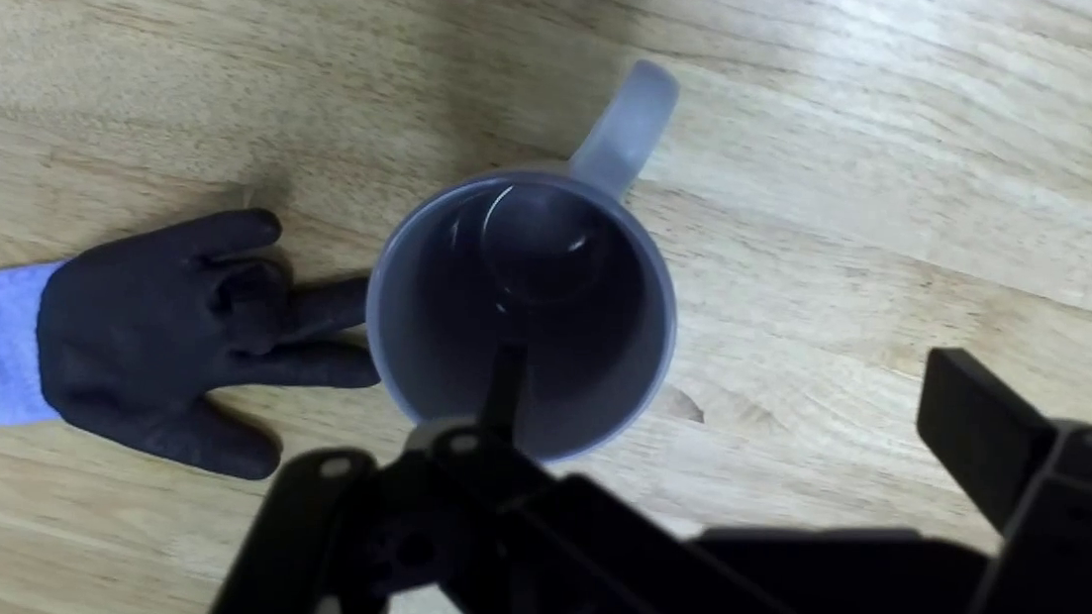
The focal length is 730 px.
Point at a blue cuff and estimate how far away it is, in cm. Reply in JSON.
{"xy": [13, 342], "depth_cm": 32.7}
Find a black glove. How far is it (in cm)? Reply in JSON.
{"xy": [142, 331], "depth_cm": 31.4}
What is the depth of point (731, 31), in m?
0.299
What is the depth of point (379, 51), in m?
0.301
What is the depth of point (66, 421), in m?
0.322
